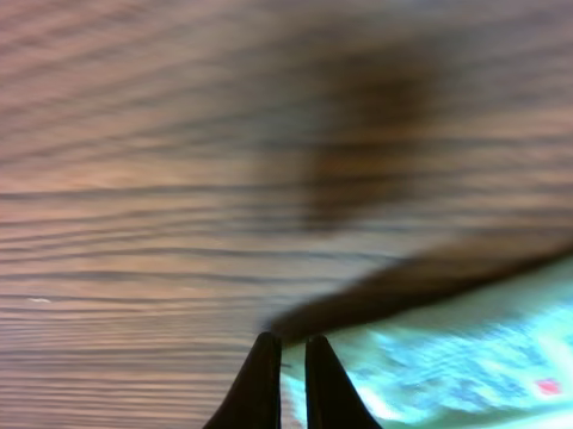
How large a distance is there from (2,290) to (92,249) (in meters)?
0.047

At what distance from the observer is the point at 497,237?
0.360 feet

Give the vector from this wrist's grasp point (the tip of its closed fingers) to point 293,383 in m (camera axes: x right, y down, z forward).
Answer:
(-0.002, 0.028, 0.047)

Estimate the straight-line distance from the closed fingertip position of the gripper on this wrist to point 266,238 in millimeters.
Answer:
41

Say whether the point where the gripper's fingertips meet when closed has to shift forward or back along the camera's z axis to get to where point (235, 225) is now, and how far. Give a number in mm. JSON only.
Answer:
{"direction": "forward", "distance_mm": 29}

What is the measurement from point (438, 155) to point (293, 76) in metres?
0.045

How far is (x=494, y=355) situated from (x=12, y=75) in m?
0.169

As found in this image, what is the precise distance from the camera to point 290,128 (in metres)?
0.109

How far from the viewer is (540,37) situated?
0.295ft

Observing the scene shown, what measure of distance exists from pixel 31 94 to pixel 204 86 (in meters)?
0.055

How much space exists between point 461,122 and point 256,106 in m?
0.056

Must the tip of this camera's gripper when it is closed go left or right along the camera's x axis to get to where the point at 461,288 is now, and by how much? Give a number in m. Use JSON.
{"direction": "right", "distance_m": 0.050}

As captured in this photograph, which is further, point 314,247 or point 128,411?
point 128,411

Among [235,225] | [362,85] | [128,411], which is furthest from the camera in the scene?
[128,411]

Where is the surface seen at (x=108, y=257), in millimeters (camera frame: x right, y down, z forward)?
(-62, 15, 138)

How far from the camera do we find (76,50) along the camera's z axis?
11.2 centimetres

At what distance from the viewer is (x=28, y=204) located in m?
0.135

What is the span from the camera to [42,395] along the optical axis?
171mm

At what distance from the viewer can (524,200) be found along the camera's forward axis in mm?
104

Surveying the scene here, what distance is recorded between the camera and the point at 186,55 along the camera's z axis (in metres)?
0.107

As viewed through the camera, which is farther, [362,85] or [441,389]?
[441,389]

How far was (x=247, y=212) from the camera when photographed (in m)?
0.121

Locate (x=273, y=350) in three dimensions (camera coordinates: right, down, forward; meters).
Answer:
(-0.003, 0.030, 0.084)

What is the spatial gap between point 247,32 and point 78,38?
1.94 inches

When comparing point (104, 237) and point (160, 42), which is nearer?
point (160, 42)

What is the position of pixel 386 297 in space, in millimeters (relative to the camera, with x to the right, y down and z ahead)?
(32, 27, 123)

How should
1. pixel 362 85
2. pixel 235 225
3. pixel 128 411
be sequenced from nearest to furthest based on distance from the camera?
pixel 362 85, pixel 235 225, pixel 128 411
